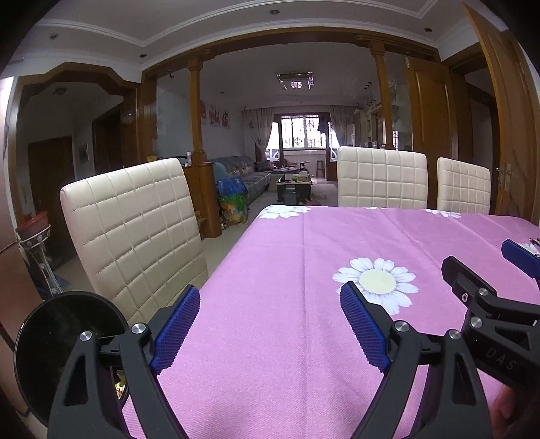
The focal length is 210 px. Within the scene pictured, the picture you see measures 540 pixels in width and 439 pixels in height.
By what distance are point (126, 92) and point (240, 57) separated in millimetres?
1759

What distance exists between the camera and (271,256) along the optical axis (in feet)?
1.203

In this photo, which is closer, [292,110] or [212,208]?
[212,208]

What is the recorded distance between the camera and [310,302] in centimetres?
24.8

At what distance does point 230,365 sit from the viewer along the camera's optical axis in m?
0.166

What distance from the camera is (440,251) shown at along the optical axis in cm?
31.7

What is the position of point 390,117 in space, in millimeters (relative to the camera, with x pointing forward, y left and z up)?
(1586, -1197, 1119)

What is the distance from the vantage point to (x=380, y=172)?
68.3 centimetres

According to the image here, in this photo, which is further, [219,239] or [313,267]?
[219,239]

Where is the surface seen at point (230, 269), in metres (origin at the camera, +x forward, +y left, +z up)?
(0.333, 0.066, -0.066)

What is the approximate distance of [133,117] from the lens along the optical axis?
1.863m

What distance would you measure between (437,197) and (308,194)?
2677 millimetres

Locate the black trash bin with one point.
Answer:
[64, 341]

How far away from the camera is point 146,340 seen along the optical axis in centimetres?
6.1

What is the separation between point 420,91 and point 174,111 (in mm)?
3101

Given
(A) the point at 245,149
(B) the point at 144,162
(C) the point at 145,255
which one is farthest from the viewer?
(A) the point at 245,149

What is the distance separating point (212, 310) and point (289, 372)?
5.05 inches

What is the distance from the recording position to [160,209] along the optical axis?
0.490 meters
